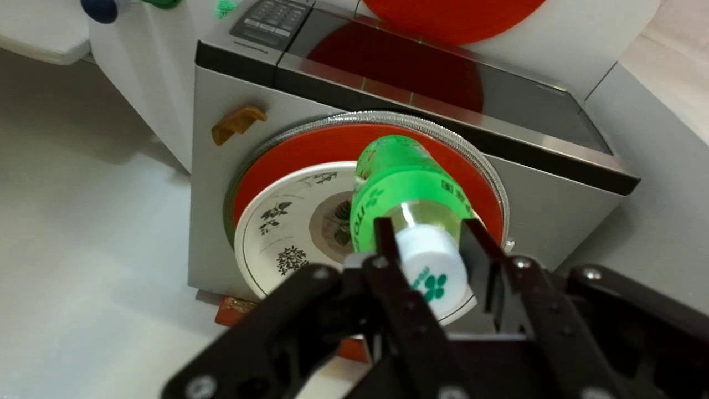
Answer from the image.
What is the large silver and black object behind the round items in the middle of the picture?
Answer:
a microwave
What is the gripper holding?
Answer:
a green bottle
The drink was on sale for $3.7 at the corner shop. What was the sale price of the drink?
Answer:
$3.7
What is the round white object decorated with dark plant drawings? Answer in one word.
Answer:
plate
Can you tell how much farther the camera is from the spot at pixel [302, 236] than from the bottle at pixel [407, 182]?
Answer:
Estimated 0.389 metres.
